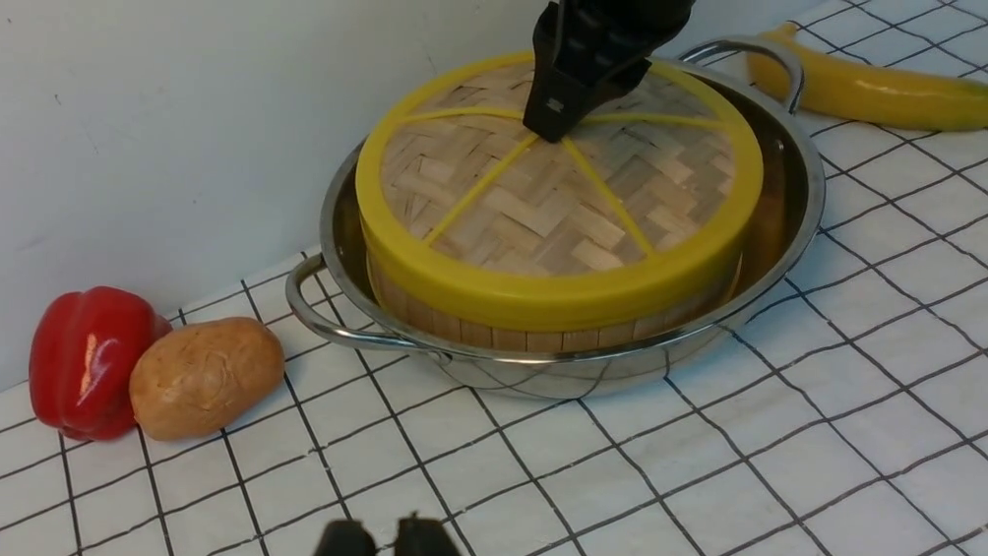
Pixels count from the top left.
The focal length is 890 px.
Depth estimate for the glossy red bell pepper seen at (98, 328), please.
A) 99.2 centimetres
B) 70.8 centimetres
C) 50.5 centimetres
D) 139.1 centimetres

C

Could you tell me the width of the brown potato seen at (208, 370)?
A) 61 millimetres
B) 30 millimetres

A

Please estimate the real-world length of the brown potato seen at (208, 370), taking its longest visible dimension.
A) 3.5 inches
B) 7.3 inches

A

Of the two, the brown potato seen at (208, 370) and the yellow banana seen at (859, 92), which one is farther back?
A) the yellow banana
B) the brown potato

A

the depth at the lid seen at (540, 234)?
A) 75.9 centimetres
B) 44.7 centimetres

B

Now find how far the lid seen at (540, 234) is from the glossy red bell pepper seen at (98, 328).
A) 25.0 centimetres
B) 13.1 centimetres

A

